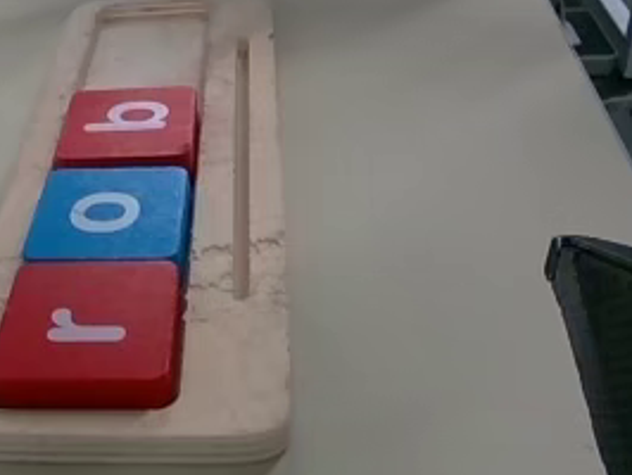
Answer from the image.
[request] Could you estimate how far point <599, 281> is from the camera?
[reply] 3.9 inches
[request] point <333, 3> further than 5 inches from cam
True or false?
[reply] true
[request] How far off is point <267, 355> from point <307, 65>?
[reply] 4.7 inches
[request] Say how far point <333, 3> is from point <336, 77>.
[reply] 1.9 inches
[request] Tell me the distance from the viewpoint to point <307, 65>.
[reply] 10.3 inches
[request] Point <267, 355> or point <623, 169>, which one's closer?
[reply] point <267, 355>
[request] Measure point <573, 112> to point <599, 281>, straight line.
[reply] 5.9 inches
